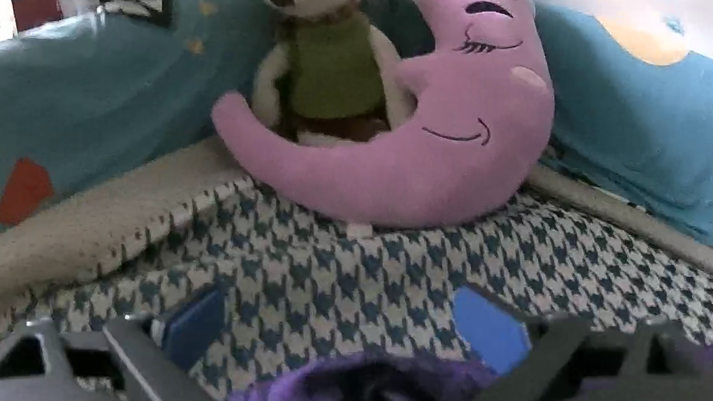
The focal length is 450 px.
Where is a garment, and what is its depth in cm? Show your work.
Position in the image: (336, 81)
Edges: (321, 24), (340, 117)
Size in pixels = sqrt((340 - 321)^2 + (117 - 24)^2) = 95 px
Actual size ≈ 9.4 cm
Depth = focal length * actual size / size in pixels = 450 * 9.4 / 95 = 44.5 cm
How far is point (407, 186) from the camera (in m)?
0.339
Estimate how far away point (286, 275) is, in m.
0.299
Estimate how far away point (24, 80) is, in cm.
27.8
